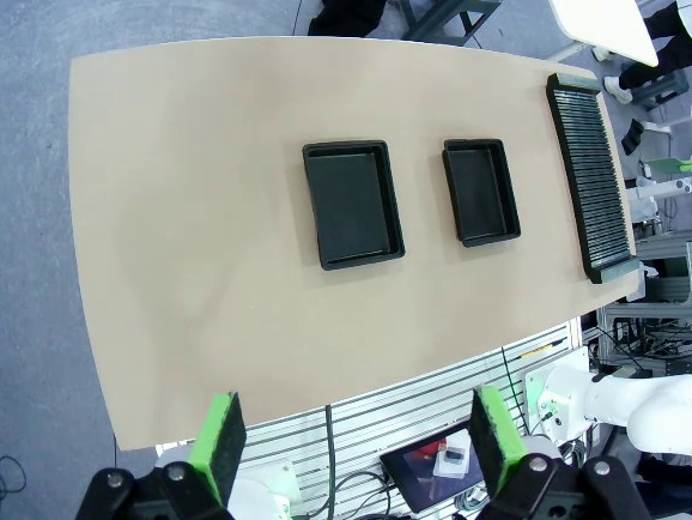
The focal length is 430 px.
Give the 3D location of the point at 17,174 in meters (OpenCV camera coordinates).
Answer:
(-1.148, -0.301, 1.169)

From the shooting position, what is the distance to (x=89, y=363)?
124.6cm

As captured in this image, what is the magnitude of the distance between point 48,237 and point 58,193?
0.154m

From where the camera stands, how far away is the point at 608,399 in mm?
791

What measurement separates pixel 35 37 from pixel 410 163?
5.072 ft

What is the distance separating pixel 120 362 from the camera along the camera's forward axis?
0.535 metres

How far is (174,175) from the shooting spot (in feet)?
1.895

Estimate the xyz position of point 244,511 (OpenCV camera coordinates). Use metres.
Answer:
(-0.179, 0.436, 0.649)

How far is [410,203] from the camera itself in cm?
71.3

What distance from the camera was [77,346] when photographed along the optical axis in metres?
1.234

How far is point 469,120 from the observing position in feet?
2.528

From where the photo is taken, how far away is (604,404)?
79.8cm

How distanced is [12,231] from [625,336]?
2755mm

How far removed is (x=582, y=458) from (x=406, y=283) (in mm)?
857

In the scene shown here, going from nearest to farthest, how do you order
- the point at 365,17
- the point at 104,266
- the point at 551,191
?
the point at 104,266, the point at 551,191, the point at 365,17

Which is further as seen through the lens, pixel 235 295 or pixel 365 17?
pixel 365 17

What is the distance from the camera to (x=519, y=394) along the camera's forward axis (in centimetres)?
94.4

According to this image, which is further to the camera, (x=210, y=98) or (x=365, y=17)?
(x=365, y=17)

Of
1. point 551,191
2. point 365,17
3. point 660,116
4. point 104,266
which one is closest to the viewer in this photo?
point 104,266

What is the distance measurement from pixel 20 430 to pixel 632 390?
1840 mm

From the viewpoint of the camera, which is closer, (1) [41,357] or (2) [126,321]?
(2) [126,321]

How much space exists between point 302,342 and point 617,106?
2.881 m

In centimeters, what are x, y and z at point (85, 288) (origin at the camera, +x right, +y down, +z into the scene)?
(-36.3, 3.8, 52.4)
